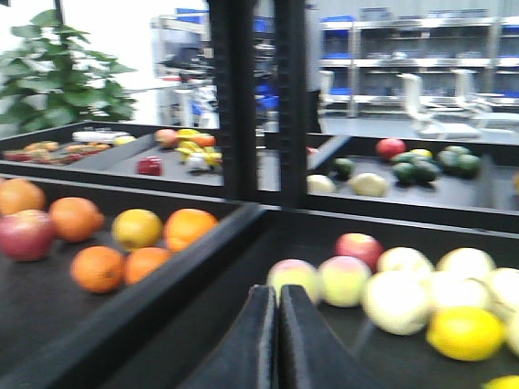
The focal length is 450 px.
**A caption banner slides in from one edge of the photo. From which edge, top or bottom, must it come to cover the plant before the orange seen at x=96, y=270?**
top

**If the camera turned away from the lemon by mistake, from which edge of the view would the lemon leave, right or left?**
right

**Which would survive longer if the image were gradually cropped from the left: the lemon or the pinkish-red apple?**
the lemon

**Pulled directly away from the camera, would the pinkish-red apple lead the way ahead of the lemon?**
yes

**Which side of the photo is the plant not on, left or right?**
right

**Dragging both straight at the camera, does the lemon reach it after the pinkish-red apple?**
no

